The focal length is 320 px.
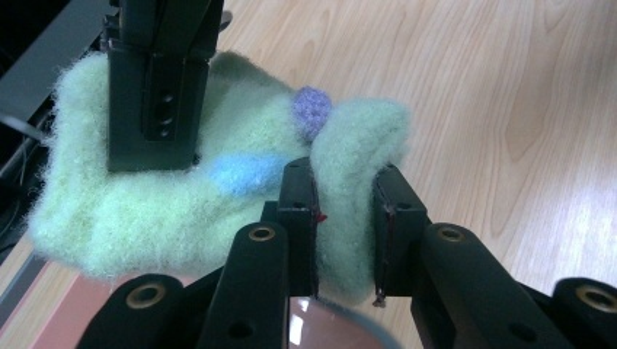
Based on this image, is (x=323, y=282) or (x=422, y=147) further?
(x=422, y=147)

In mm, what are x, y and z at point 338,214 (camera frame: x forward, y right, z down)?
(84, 8, 10)

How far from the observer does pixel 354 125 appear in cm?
9.1

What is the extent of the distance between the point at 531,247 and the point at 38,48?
1730mm

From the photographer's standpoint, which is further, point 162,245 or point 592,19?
point 592,19

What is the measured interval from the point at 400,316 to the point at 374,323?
1.8 cm

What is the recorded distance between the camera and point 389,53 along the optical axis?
31.1cm

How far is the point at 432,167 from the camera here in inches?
9.67

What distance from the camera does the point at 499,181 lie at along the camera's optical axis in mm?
224

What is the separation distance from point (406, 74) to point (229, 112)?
23.8cm

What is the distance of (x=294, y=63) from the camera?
0.352m

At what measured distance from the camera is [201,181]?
0.298 feet

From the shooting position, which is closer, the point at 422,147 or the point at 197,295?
the point at 197,295

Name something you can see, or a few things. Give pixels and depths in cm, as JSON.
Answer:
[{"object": "green glove", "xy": [181, 197], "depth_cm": 8.7}]

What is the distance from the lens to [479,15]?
0.964 ft

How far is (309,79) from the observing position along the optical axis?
334 mm

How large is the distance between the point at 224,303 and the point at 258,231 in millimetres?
22

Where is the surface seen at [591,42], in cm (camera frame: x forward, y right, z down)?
(24.6, 22.1, -10.3)
